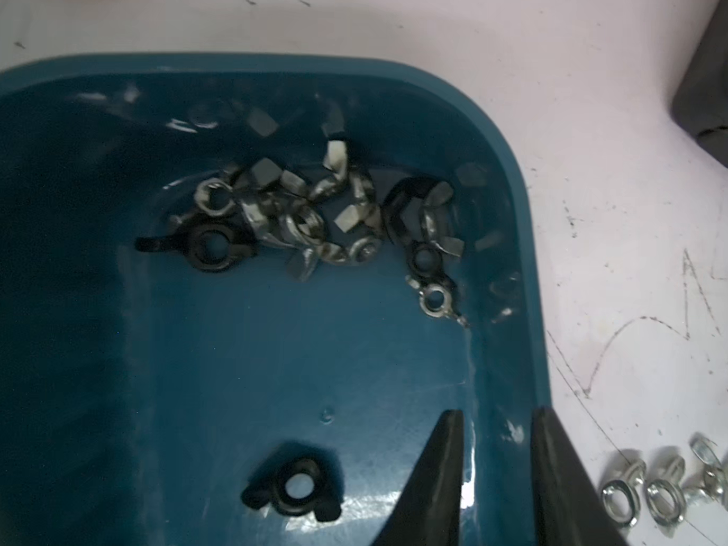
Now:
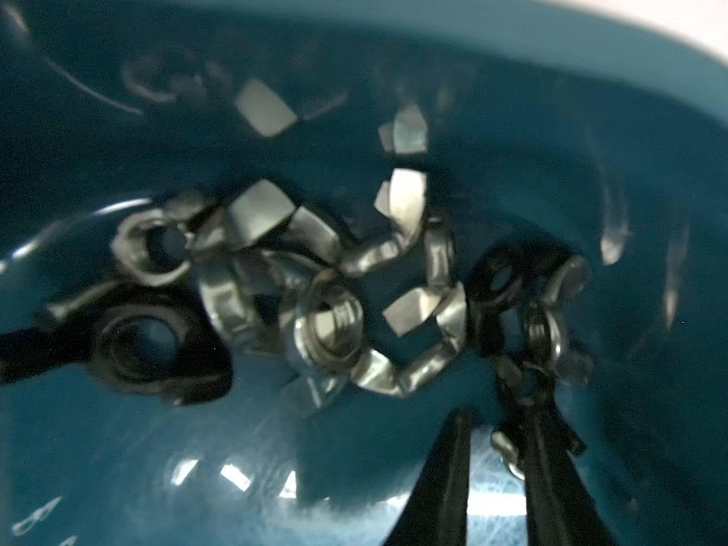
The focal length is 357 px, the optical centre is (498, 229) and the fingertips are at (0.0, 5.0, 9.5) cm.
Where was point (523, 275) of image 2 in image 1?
[414, 195]
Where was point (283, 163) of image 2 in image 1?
[273, 149]
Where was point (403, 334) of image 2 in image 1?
[347, 231]
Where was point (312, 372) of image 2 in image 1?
[300, 244]
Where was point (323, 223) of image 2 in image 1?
[296, 176]
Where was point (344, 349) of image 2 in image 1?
[315, 236]
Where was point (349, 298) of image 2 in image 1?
[314, 214]
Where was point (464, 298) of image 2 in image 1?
[379, 209]
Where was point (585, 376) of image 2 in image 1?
[459, 250]
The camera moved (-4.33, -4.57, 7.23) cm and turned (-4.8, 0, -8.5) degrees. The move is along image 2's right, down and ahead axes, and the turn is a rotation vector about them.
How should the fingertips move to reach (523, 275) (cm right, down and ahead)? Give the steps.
Same point in image 1: (414, 195)
Lens distortion: small
Corrected for the turn = (414, 195) rotated by (4.8, 0, 8.5) degrees = (421, 152)
Disparity in y = 152 - 275 = -123 px
Pixels from centre = 152 - 229 = -77 px
Depth = (focal length · move down - pixels from centre · move ahead) / disparity = (357 · (-4.57) - (-77) · 7.23) / (-123) = (-1631.49 - (-556.71)) / (-123) = -1074.78 / (-123) = 8.7 cm
Right of the camera = (x - centre x) · depth / focal length = (523 - 498) · 8.7 / 357 = 0.6 cm
Down from the camera = (y - centre y) · depth / focal length = (275 - 229) · 8.7 / 357 = 1.1 cm
Offset = (right, down, depth) - fingertips = (0.6, 1.1, 8.7) - (0.0, 5.0, 9.5) = (0.6, -3.9, -0.8) cm
Between the fingers? no
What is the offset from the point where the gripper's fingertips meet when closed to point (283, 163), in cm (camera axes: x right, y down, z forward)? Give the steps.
Same point in image 1: (273, 149)
Lens distortion: small, but non-square pixels can throw off triangulation
Depth ≈ 7.5 cm
Right of the camera = (x - centre x) · depth / focal length = (283 - 498) · 7.5 / 357 = -4.5 cm
Down from the camera = (y - centre y) · depth / focal length = (163 - 229) · 7.5 / 357 = -1.4 cm
Offset = (right, down, depth) - fingertips = (-4.5, -1.4, 7.5) - (0.0, 5.0, 9.5) = (-4.5, -6.4, -2.0) cm
Between the fingers? no
